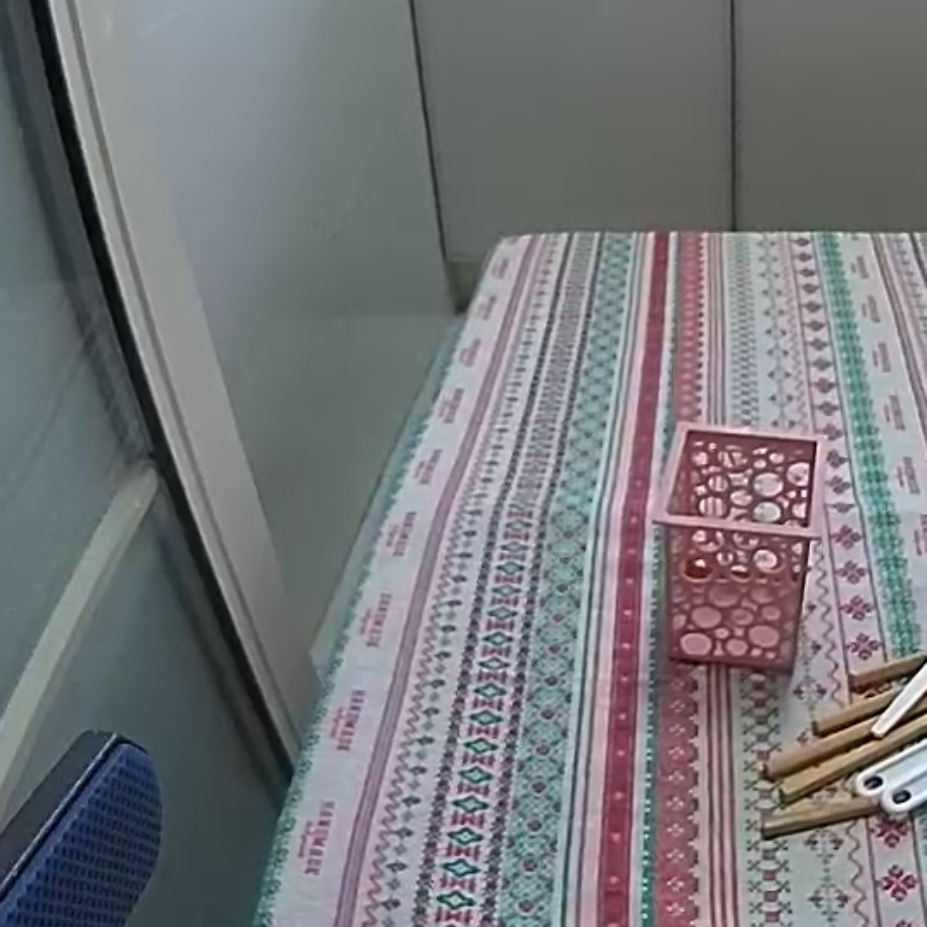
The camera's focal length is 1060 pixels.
Measured side to side, is the pink lattice holder at (x=712, y=592) larger than 20 cm? Yes or no? Answer: no
Let me know the length of the pink lattice holder at (x=712, y=592). Answer: 12.1 cm
What is the depth value of the pink lattice holder at (x=712, y=592)? Answer: 51.6 cm
